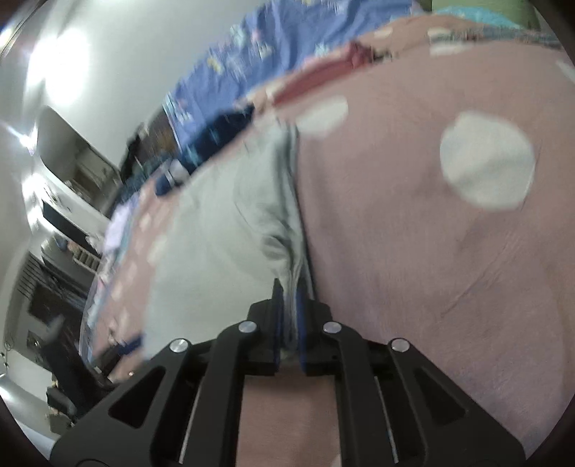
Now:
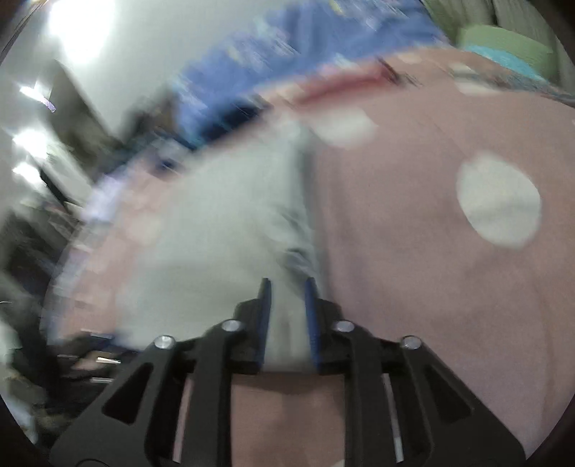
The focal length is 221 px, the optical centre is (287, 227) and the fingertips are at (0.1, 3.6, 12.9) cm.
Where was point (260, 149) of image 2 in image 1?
[249, 157]
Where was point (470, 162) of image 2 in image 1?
[452, 126]
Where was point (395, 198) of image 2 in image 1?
[378, 177]
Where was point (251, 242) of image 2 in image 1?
[248, 248]
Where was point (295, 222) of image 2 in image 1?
[285, 220]
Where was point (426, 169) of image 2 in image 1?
[406, 142]
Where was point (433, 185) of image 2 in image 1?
[416, 157]
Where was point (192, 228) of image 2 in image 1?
[195, 240]
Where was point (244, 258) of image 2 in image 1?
[243, 264]
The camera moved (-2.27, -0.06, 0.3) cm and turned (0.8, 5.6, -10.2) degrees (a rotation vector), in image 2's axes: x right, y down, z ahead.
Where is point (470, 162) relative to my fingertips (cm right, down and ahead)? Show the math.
In image 1: (452, 126)
Lens distortion: too large to triangulate
Estimated depth ≈ 11.2 cm
Right of the camera ≈ 13.0 cm
Down from the camera ≈ -4.6 cm
Offset = (right, down, depth) - fingertips = (13.0, -4.6, 11.2) - (0.1, 3.6, 12.9) = (12.9, -8.2, -1.7) cm
Between the fingers? no
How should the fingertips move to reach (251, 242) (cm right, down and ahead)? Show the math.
In image 1: (248, 248)
Lens distortion: small
Corrected for the turn = (248, 248) rotated by (-0.8, -5.6, 10.2) degrees = (222, 242)
Disparity in x = 222 - 251 = -29 px
Pixels from centre = 222 - 287 = -65 px
Depth = (focal length × move right - pixels from centre × move ahead) / disparity = (221 × (-2.27) - (-65) × 0.3) / (-29) = (-501.67 - (-19.5)) / (-29) = -482.17 / (-29) = 16.6 cm
Right of the camera = (x - centre x) × depth / focal length = (251 - 287) × 16.6 / 221 = -2.7 cm
Down from the camera = (y - centre y) × depth / focal length = (242 - 227) × 16.6 / 221 = 1.1 cm
Offset = (right, down, depth) - fingertips = (-2.7, 1.1, 16.6) - (0.1, 3.6, 12.9) = (-2.8, -2.5, 3.7) cm
Between the fingers? no
